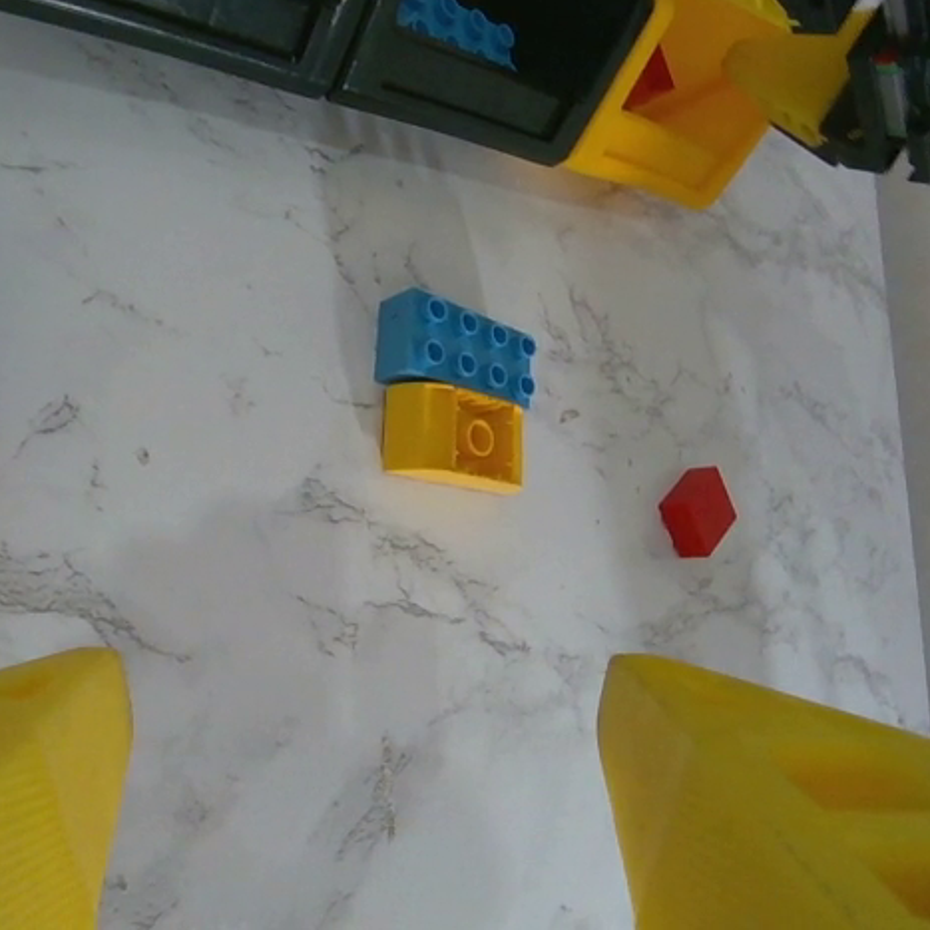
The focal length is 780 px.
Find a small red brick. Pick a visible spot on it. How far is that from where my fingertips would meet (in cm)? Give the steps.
Where the fingertips would meet: at (365, 691), depth: about 9.5 cm
Small red brick: at (697, 514), depth: about 37.9 cm
Ahead = object depth - fingertip depth = 37.9 - 9.5 = 28.4 cm
Right of the fingertips: about 16.5 cm
Down from the fingertips: about 0.3 cm
Total distance = sqrt(ahead^2 + right^2 + down^2) = sqrt(28.4^2 + 16.5^2 + 0.3^2) = 32.8 cm
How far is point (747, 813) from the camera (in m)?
0.060
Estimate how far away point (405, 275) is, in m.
0.302
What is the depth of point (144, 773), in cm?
21.6
